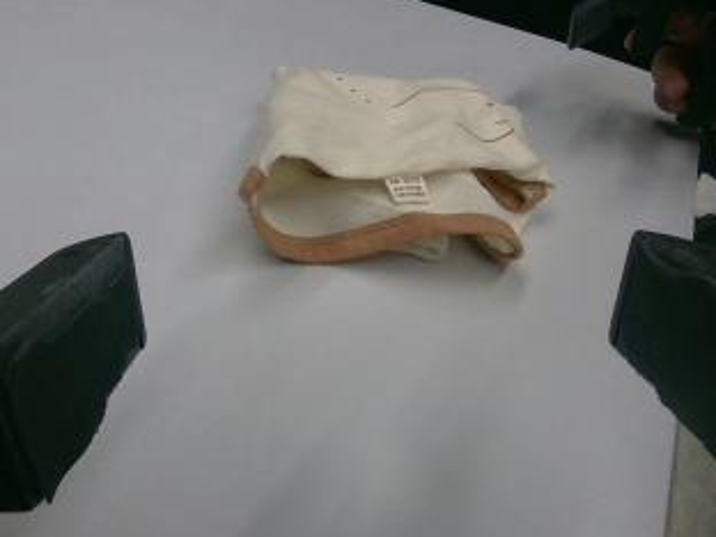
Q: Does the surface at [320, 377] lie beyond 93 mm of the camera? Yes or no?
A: yes
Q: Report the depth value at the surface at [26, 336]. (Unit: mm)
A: Around 62 mm.
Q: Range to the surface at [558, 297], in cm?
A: 22.0 cm, roughly.
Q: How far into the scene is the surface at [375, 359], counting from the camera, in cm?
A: Depth: 17.5 cm.
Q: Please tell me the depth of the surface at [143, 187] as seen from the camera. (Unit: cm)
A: Approximately 22.6 cm.
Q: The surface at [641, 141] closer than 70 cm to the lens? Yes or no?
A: yes
